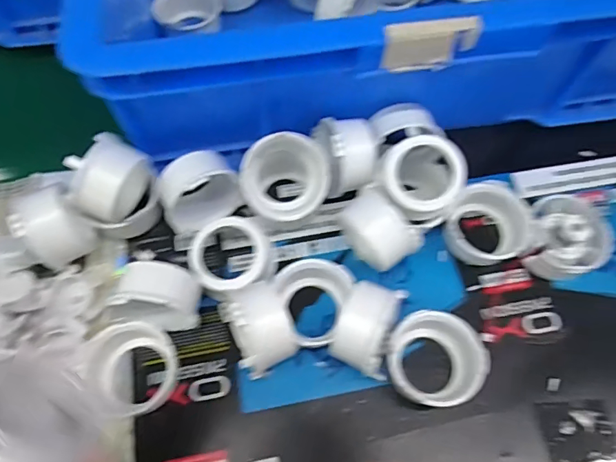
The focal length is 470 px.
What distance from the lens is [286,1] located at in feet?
1.393

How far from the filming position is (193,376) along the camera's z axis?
29.2 cm

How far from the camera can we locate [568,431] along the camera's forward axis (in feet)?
0.915

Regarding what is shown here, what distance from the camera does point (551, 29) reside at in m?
0.263

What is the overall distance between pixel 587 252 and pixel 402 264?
4.79 inches

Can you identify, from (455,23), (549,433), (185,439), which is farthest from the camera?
(185,439)

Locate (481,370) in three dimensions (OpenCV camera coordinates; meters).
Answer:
(0.100, 0.081, 0.271)

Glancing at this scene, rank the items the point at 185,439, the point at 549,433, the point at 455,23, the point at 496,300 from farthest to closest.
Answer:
the point at 185,439 → the point at 496,300 → the point at 549,433 → the point at 455,23

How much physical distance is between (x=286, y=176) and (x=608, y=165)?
24.4cm

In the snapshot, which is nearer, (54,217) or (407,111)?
(54,217)

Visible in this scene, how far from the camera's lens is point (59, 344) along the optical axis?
0.279 metres

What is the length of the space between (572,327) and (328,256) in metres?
0.167

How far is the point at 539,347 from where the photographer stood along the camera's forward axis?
0.996 ft

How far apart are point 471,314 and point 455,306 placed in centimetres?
1.1

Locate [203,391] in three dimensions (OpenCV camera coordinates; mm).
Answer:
(-64, 99, 289)

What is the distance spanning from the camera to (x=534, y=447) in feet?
0.898

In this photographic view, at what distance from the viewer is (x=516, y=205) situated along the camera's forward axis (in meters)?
0.320

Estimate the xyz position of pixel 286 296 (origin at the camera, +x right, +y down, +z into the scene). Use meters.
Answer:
(-0.014, 0.044, 0.311)

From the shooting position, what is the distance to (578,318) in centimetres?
31.1

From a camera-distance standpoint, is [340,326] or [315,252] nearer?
[340,326]

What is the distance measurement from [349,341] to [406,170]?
0.142 metres

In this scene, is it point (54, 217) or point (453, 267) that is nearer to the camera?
point (54, 217)

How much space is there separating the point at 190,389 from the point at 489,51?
0.876 feet
